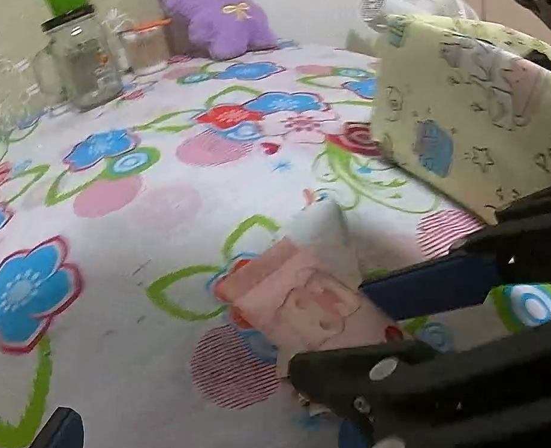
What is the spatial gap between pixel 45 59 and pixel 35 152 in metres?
0.227

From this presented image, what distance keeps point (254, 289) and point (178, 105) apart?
0.982 feet

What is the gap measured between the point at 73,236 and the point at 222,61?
0.397 m

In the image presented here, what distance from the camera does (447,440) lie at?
0.043m

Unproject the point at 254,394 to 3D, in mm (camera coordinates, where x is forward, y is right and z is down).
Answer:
(125, -7, 62)

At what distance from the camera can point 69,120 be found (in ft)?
1.356

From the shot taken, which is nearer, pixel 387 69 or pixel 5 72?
pixel 387 69

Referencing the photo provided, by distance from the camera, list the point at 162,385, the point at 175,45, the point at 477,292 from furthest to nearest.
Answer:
1. the point at 175,45
2. the point at 162,385
3. the point at 477,292

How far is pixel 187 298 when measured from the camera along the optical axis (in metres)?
0.163

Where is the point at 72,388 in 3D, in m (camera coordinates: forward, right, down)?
(0.128, -0.086, 0.068)

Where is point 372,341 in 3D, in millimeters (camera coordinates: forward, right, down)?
(123, 35, 39)

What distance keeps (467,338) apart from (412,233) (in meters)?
0.066

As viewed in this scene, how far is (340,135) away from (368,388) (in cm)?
23.2

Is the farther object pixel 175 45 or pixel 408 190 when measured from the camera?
pixel 175 45

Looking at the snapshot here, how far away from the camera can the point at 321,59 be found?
0.474 meters

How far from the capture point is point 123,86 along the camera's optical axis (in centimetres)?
49.0

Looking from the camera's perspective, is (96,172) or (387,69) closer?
(387,69)

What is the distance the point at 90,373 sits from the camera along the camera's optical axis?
0.134 metres

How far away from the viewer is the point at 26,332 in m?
0.153

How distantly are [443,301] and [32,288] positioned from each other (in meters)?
0.208

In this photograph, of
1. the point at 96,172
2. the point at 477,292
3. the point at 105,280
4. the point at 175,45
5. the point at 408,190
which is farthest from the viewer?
the point at 175,45

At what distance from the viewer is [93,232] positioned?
21.2 cm

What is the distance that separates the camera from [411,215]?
201mm
